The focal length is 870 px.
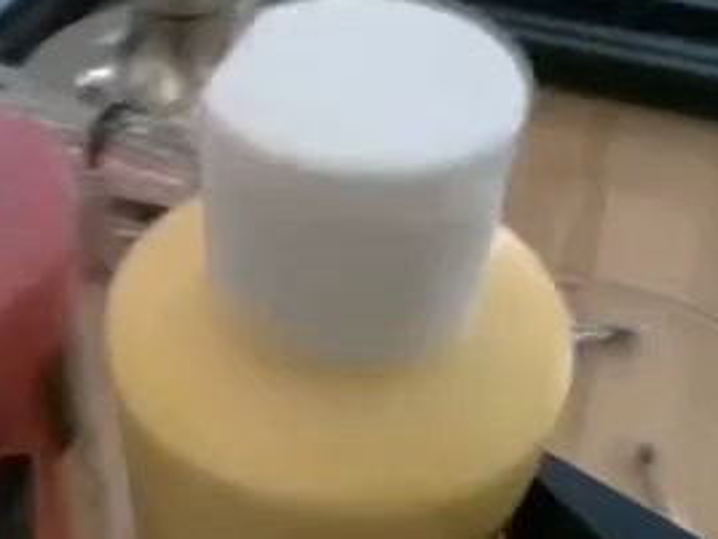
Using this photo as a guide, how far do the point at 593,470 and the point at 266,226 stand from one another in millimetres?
206

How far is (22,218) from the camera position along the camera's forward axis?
9.7 centimetres

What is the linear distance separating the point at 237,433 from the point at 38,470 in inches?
1.86

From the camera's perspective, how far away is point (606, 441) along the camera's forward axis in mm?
261

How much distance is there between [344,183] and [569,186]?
29.1 centimetres

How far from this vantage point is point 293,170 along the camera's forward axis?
64mm

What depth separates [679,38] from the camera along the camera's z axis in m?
0.403

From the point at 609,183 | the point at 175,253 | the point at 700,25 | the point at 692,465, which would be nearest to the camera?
the point at 175,253

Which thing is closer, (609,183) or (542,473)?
(542,473)

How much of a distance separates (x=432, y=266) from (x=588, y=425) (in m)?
0.207

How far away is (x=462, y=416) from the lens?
0.262 feet

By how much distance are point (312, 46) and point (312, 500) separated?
0.038 meters

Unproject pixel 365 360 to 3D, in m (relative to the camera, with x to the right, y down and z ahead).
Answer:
(0.000, 0.008, 0.078)

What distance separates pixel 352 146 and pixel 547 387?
0.033 m

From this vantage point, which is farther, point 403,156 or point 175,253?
point 175,253

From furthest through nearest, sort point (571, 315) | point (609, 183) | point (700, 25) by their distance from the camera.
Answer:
point (700, 25) → point (609, 183) → point (571, 315)

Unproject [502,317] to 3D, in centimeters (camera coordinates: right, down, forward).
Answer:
(1.3, 0.5, 8.7)

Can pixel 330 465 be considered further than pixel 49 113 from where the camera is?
No

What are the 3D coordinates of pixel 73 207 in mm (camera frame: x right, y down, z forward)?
(-35, -8, 105)

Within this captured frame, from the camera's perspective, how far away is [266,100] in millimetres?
68

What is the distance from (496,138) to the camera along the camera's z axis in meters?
0.068

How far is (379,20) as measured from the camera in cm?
7.8

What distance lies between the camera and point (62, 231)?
0.328 ft
